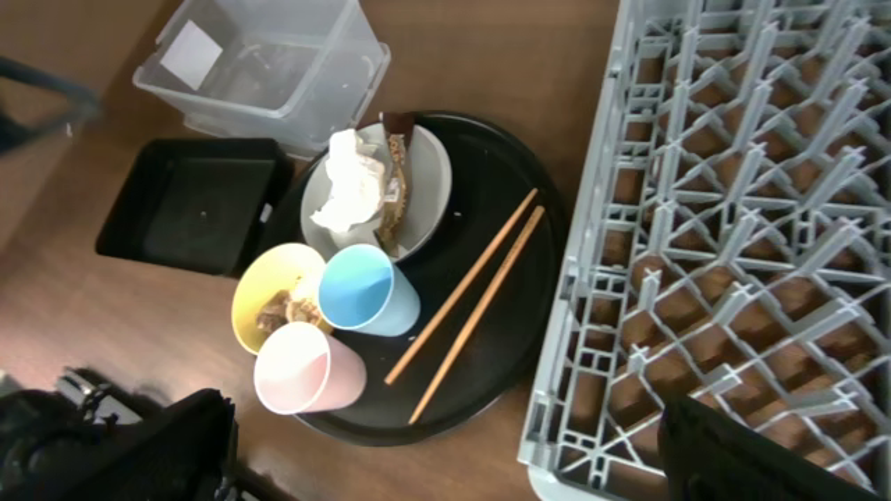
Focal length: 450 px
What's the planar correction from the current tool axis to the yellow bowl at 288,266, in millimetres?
left: 172 / down: 154

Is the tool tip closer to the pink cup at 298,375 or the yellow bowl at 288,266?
pink cup

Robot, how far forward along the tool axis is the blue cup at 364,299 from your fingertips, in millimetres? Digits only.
306

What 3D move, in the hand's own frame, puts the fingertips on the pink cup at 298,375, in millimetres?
left: 131 / down: 202 / forward: 252

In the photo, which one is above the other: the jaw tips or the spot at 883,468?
the jaw tips

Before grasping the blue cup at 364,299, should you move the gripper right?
no

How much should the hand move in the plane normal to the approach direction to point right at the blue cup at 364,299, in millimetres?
left: 77 / down: 154

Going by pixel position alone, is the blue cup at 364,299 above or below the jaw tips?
above

